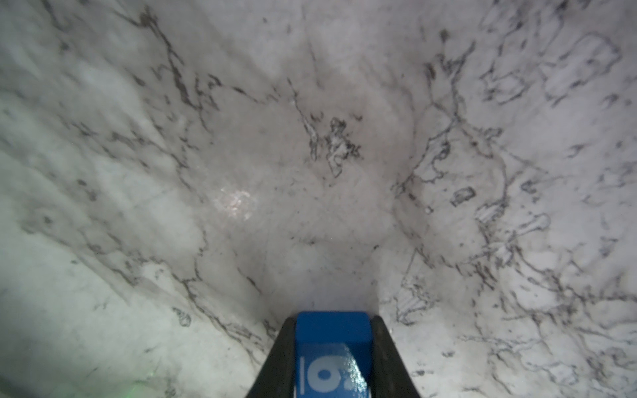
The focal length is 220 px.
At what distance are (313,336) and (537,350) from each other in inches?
4.15

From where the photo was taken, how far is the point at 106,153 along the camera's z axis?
0.258 ft

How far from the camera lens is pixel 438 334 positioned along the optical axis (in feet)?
0.328

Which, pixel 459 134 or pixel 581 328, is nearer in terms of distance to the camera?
pixel 459 134

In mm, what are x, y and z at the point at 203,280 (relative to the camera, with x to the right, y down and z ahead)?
(-51, 30, 92)

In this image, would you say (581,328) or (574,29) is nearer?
(574,29)

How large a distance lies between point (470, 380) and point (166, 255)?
0.147 m

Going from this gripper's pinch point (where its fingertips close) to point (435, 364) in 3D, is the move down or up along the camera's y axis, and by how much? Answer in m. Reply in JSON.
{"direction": "down", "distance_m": 0.019}

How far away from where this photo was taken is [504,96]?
7.5 cm

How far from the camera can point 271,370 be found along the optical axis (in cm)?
6.6

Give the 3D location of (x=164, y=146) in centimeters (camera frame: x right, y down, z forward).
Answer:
(-5.8, -1.9, 7.8)

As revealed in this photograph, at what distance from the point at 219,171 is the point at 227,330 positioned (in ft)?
0.215

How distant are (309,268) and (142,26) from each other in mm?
94

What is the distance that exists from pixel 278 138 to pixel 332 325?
0.228 ft

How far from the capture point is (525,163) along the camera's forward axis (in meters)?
0.081

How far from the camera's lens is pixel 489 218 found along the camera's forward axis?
0.086 meters

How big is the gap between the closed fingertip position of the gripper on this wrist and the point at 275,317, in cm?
2.3

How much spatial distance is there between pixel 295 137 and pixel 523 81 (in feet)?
0.257

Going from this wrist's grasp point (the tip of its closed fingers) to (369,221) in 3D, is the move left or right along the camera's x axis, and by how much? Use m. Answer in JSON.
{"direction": "right", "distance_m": 0.017}

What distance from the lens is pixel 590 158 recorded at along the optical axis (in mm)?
81

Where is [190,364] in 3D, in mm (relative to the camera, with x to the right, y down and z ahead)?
(-64, 69, 103)

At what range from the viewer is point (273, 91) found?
74 mm

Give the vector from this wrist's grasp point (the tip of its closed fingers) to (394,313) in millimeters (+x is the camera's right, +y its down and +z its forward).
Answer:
(30, -7, 3)

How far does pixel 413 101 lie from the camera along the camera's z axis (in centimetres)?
7.6
